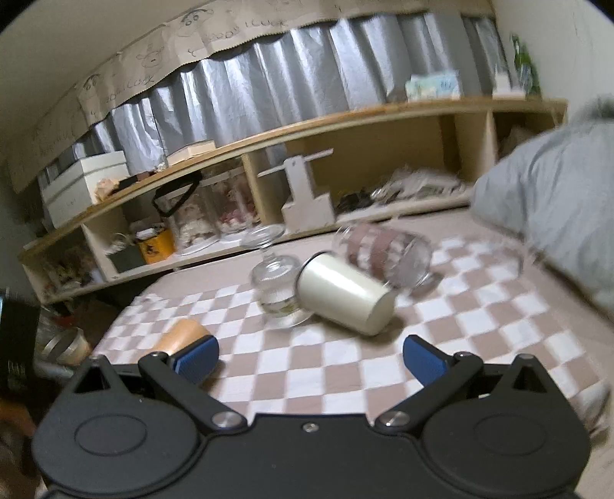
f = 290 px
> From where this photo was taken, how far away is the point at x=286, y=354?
approximately 33.5 centimetres
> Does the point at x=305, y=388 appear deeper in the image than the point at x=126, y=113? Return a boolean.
false
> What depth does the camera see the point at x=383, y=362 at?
approximately 28.4 centimetres
